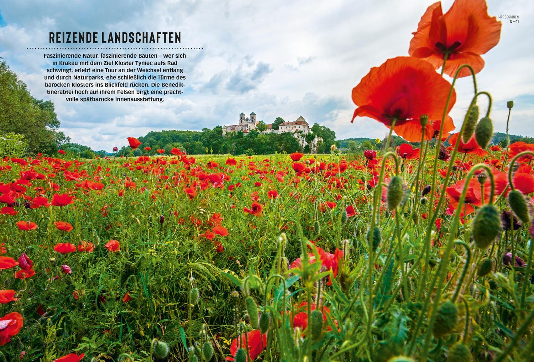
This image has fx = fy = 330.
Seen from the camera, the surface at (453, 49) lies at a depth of 26.5 cm.
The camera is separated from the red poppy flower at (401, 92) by 23.0 cm.
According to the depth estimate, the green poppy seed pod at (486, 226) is 15.9 cm from the camera.
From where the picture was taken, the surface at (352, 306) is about 22.4 cm away.
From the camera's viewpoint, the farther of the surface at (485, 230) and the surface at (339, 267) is the surface at (339, 267).
